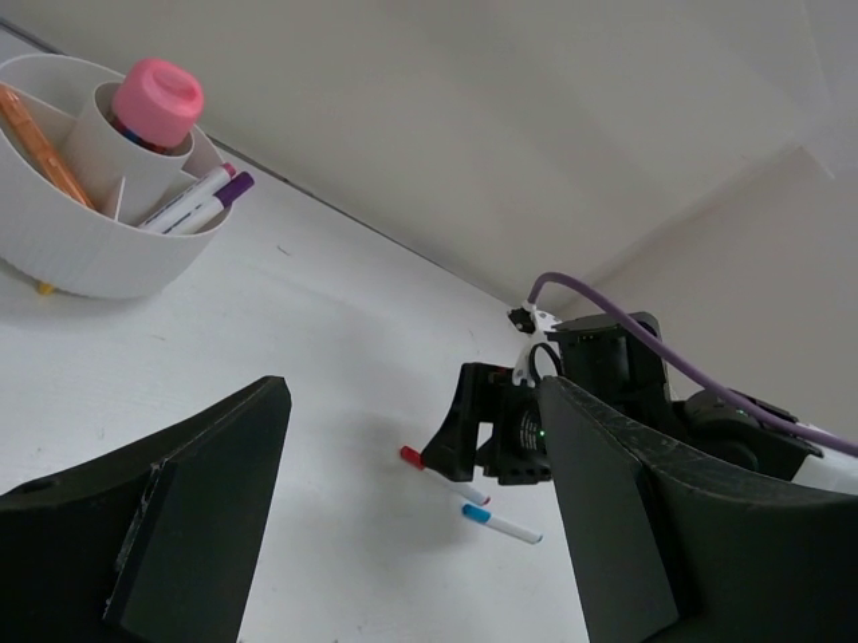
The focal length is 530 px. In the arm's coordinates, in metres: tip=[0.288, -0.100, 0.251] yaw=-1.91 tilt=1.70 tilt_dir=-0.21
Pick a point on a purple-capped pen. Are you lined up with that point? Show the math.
Purple-capped pen: at (212, 206)
Where the gripper would land if lowered vertically: (86, 627)
Offset right in the image ≈ -0.065 m (measured in the arm's xy plane; from this camera angle, the point appears right of the landing spot)
Offset up in the image ≈ 0.237 m
Image right, in the arm's axes = (cos(yaw), sin(yaw)) = (cos(-1.91), sin(-1.91)) = (-0.333, -0.943)
Image up, in the arm's axes = (-sin(yaw), cos(yaw)) = (0.943, -0.333)
Move = offset right · image right + offset up · image up = -0.065 · (-0.333, -0.943) + 0.237 · (0.943, -0.333) = (0.245, -0.018) m
Target = tip + move = (0.288, -0.100) + (0.245, -0.018) = (0.533, -0.118) m
Distance to move = √(0.245² + (-0.018)²) = 0.246 m
Lined up (within 0.02 m)? 0.246 ≥ 0.02, so no
